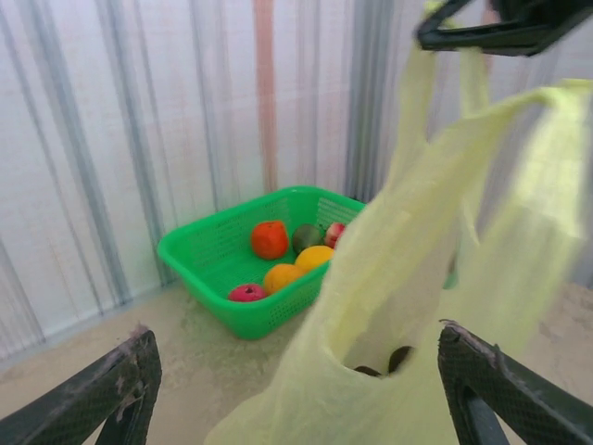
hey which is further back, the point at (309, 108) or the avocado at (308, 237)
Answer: point at (309, 108)
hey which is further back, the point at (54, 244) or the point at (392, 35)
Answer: point at (392, 35)
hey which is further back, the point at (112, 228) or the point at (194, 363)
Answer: point at (112, 228)
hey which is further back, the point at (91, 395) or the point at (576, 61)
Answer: point at (576, 61)
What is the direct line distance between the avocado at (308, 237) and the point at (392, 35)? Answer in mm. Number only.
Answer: 501
